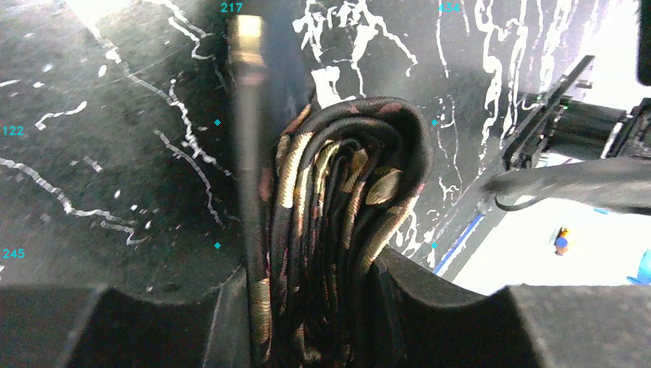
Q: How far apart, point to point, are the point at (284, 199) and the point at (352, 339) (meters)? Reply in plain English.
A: Estimated: 0.046 m.
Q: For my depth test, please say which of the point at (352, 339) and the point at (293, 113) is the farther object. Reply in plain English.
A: The point at (293, 113), it's more distant.
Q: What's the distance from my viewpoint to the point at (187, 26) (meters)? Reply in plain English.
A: 0.107 m.
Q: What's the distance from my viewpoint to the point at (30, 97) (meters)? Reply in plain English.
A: 0.089 m from the camera.
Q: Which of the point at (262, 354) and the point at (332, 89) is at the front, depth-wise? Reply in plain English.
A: Closer: the point at (262, 354)
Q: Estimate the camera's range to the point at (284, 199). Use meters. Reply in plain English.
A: Maybe 0.098 m.
